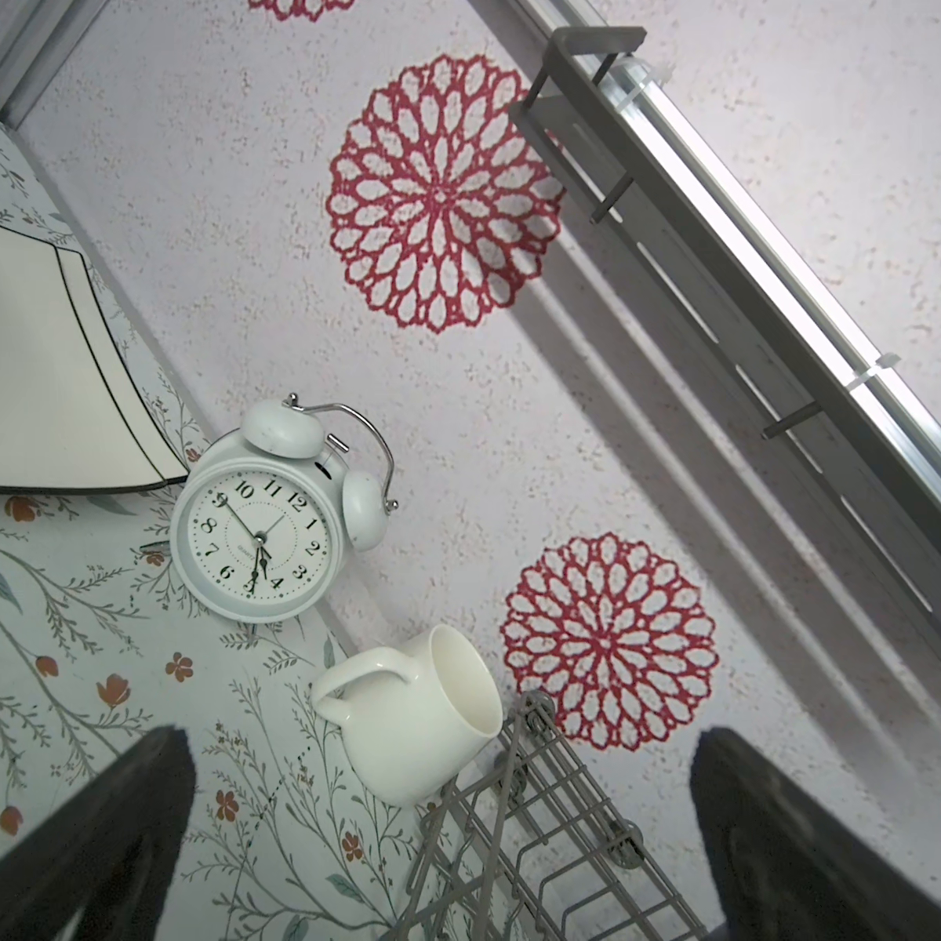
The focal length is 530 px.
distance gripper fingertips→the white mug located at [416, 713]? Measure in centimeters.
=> approx 26.8 centimeters
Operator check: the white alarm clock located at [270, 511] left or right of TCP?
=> It's left for the white alarm clock located at [270, 511].
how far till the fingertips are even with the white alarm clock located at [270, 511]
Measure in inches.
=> Around 8.4 inches forward.
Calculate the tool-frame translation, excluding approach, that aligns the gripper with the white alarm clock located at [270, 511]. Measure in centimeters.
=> The sideways and vertical offset from the gripper's axis to the white alarm clock located at [270, 511] is 10.9 centimeters to the left and 8.2 centimeters down.
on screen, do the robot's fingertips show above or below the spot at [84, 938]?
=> In the 2D image, the robot's fingertips are above the spot at [84, 938].
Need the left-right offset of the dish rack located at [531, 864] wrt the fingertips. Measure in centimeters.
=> My estimate is 7.1 centimeters to the right.
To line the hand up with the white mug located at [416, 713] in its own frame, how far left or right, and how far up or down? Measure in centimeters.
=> Aligning the claw with the white mug located at [416, 713] in the gripper frame takes 2.0 centimeters to the left and 20.2 centimeters down.
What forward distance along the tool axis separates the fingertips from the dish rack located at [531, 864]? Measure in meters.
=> Estimated 0.194 meters.
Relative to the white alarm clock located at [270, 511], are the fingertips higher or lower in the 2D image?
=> The fingertips are lower in the 2D image.
